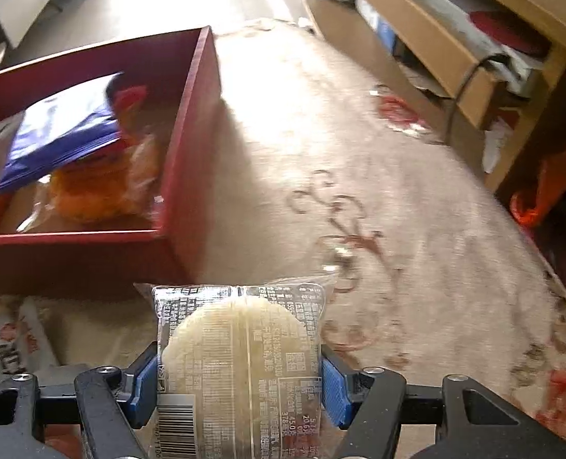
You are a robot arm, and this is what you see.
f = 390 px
**Question:** I'd like the distance from the camera to the spot at pixel (510, 293).
**Answer:** about 20.2 centimeters

**Question:** Checking: how far is the spot at pixel (412, 448) from my camera right now?
**Answer:** about 15.9 centimeters

**Question:** Estimate the distance from the camera to the spot at pixel (564, 344).
**Answer:** about 18.3 centimeters

**Question:** Quick one: depth of the spot at pixel (483, 169)?
**Answer:** about 45.8 centimeters

**Question:** distance from the spot at pixel (483, 169) to the spot at pixel (510, 293)?
**Answer:** about 30.9 centimeters

**Question:** Is the spot at pixel (112, 250) nearer than 30 centimeters to the camera or not?
**Answer:** yes

**Question:** Camera-to-spot at pixel (296, 94) range?
**Answer:** about 29.9 centimeters

